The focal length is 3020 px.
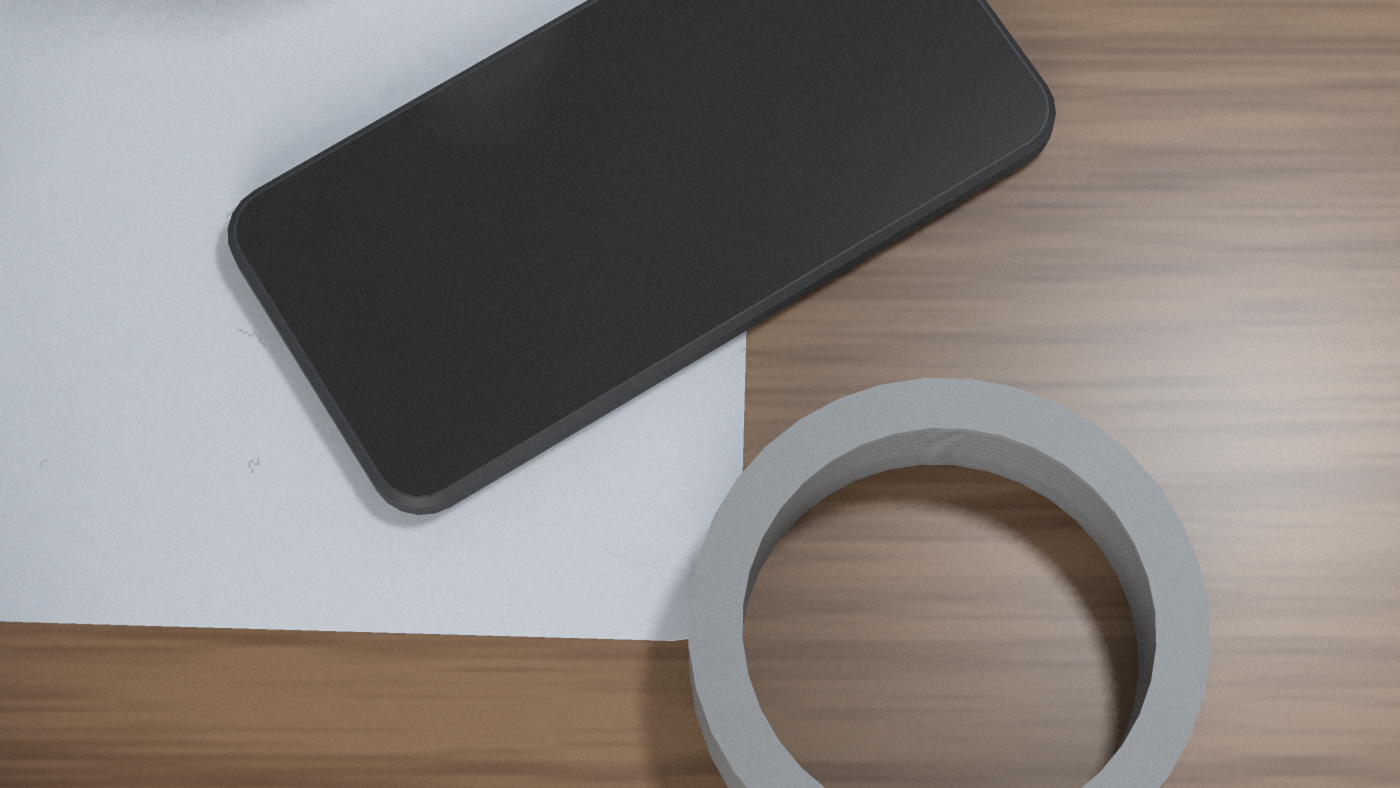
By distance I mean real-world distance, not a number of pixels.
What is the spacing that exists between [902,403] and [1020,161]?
65mm

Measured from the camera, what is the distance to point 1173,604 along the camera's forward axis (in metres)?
0.556

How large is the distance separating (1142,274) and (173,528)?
197 mm

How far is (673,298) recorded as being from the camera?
591 mm

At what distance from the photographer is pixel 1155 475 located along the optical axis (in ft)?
1.933

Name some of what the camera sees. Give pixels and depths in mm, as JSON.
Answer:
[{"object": "phone", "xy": [616, 212], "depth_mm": 597}]

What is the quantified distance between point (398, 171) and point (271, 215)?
26 millimetres

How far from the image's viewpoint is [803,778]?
1.791 ft

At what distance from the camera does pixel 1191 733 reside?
0.549 metres

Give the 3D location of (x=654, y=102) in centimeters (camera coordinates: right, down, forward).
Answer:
(-0.9, -5.8, 60.4)

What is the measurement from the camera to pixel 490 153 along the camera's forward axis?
1.970ft

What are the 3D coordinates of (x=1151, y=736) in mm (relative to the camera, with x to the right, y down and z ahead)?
(82, 62, 548)

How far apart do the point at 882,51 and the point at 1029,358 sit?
0.226ft

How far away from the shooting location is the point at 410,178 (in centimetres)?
59.9

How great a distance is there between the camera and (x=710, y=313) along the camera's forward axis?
590 millimetres
